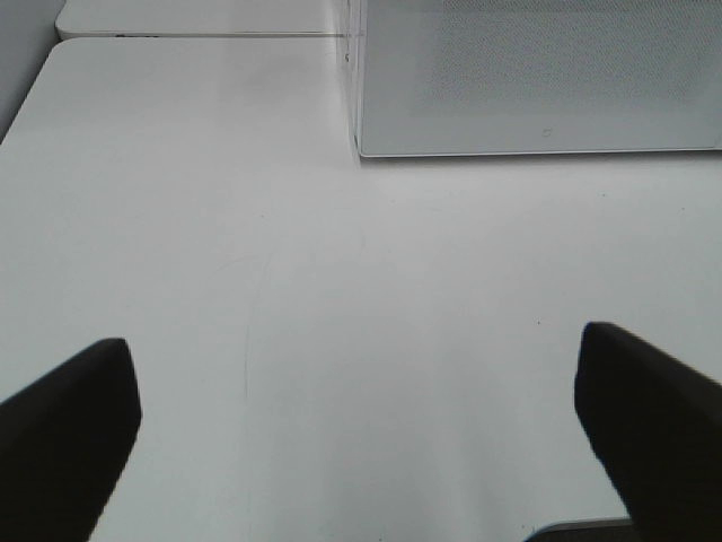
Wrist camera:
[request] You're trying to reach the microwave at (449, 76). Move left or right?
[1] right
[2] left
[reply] [1]
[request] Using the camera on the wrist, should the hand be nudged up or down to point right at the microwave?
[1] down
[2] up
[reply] [2]
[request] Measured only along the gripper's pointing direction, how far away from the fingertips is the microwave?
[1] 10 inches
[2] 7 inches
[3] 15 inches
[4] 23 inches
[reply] [3]
